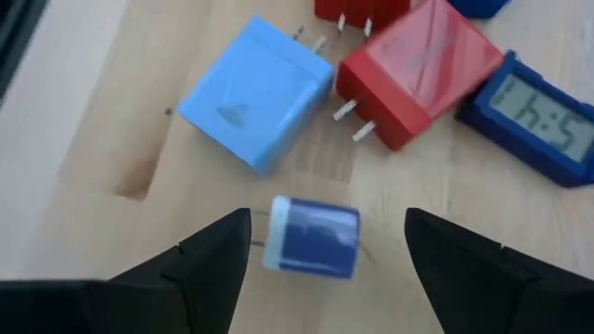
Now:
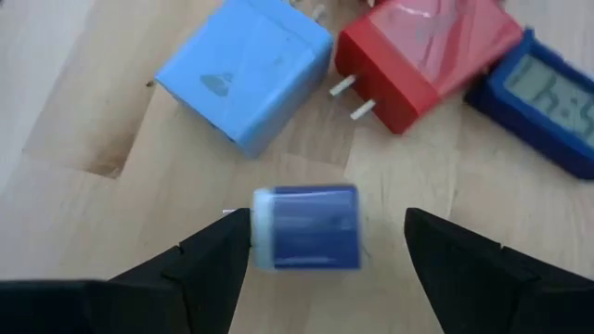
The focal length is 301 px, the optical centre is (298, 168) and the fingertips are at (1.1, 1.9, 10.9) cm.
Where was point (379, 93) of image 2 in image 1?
[377, 116]
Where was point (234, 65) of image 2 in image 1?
[246, 98]
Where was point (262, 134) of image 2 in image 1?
[273, 158]
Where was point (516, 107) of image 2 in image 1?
[501, 122]
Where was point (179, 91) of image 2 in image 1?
[198, 122]
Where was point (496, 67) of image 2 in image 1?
[482, 87]
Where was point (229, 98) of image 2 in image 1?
[244, 128]
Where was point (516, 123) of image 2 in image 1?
[502, 137]
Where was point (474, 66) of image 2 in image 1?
[462, 89]
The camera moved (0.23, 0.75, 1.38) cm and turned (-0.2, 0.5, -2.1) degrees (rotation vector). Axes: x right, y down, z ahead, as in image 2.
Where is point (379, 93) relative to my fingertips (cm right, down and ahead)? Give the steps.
In image 1: (377, 116)
Lens distortion: small
With the camera's turn undone = (377, 116) rotated by (0.2, -0.5, 2.1) degrees = (376, 118)
Disparity in y = 118 - 93 = 25 px
Pixels from centre = 118 - 168 = -50 px
Depth = (focal length * move down - pixels from centre * move ahead) / disparity = (301 * 0.75 - (-50) * 1.38) / 25 = (225.75 - (-69)) / 25 = 294.75 / 25 = 11.8 cm
Right of the camera = (x - centre x) * depth / focal length = (379 - 298) * 11.8 / 301 = 3.2 cm
Down from the camera = (y - centre y) * depth / focal length = (93 - 168) * 11.8 / 301 = -2.9 cm
Offset = (right, down, depth) - fingertips = (3.2, -2.9, 11.8) - (1.1, 1.9, 10.9) = (2.1, -4.8, 0.9) cm
Would closing now pinch that exact spot? no
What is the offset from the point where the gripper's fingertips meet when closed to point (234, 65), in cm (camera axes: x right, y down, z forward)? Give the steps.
In image 1: (246, 98)
Lens distortion: small
With the camera's turn undone = (246, 98) rotated by (0.2, -0.5, 2.1) degrees = (246, 95)
Disparity in y = 95 - 65 = 30 px
Pixels from centre = 95 - 168 = -73 px
Depth = (focal length * move down - pixels from centre * move ahead) / disparity = (301 * 0.75 - (-73) * 1.38) / 30 = (225.75 - (-100.74)) / 30 = 326.49 / 30 = 10.9 cm
Right of the camera = (x - centre x) * depth / focal length = (234 - 298) * 10.9 / 301 = -2.3 cm
Down from the camera = (y - centre y) * depth / focal length = (65 - 168) * 10.9 / 301 = -3.7 cm
Offset = (right, down, depth) - fingertips = (-2.3, -3.7, 10.9) - (1.1, 1.9, 10.9) = (-3.4, -5.6, 0.0) cm
Would closing now pinch that exact spot? no
